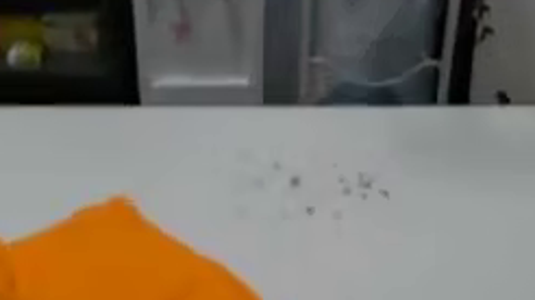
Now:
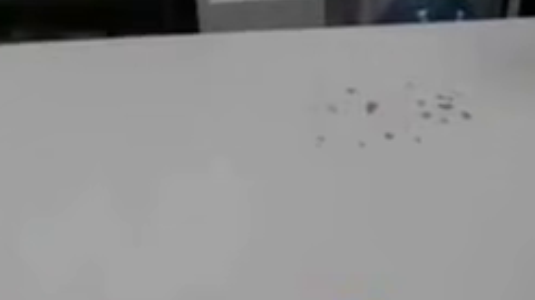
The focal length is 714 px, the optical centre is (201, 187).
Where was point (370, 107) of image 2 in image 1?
[294, 182]
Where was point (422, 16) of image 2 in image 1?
[352, 100]
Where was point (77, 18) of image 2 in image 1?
[18, 94]
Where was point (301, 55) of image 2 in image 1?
[231, 131]
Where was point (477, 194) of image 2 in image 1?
[394, 268]
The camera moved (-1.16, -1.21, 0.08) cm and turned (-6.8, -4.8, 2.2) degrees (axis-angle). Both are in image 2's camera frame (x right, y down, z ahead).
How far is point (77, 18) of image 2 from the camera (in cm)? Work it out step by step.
In image 1: (18, 94)
Lens distortion: small
Corrected for the turn = (18, 94) rotated by (6.8, 4.8, -2.2) degrees = (72, 15)
Shift in x = 72 - 77 = -5 px, too small to triangulate
Estimated depth ≈ 206.6 cm
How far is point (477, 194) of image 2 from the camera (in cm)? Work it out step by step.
In image 1: (394, 268)
Lens distortion: small
Corrected for the turn = (394, 268) rotated by (6.8, 4.8, -2.2) degrees = (460, 175)
Shift in y = 175 - 194 = -19 px
Pixels from centre = 175 - 187 = -12 px
Depth = (focal length × move down - pixels from centre × move ahead) / shift = (714 × (-1.21) - (-12) × 0.08) / (-19) = (-863.94 - (-0.96)) / (-19) = -862.98 / (-19) = 45.4 cm
